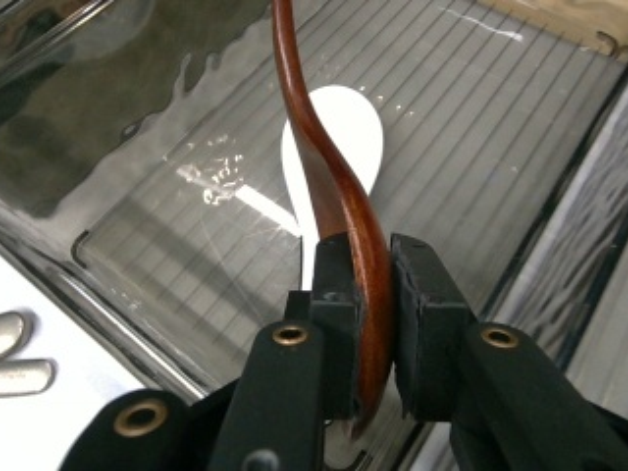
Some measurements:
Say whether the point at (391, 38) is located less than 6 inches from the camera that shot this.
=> No.
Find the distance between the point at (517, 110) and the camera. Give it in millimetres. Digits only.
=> 202
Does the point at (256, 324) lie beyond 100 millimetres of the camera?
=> Yes.
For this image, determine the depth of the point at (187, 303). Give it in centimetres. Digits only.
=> 17.4
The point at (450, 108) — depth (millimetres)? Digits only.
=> 205
